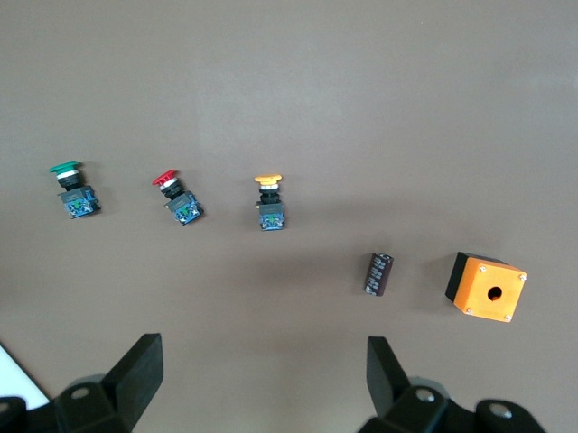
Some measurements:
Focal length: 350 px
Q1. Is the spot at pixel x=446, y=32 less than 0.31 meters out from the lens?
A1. no

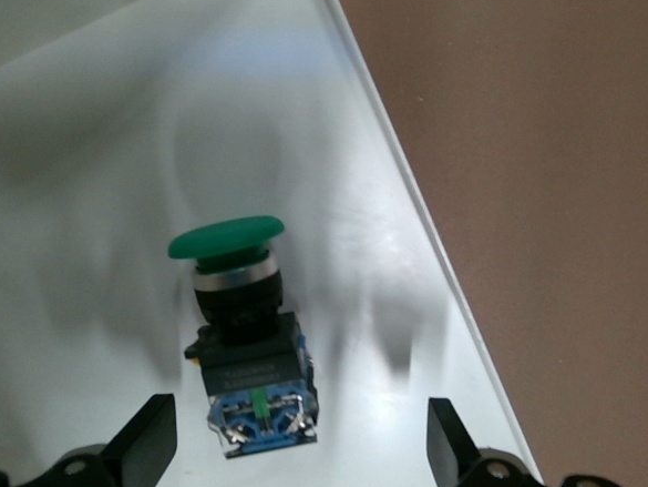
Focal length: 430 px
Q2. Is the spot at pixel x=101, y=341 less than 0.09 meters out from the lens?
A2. no

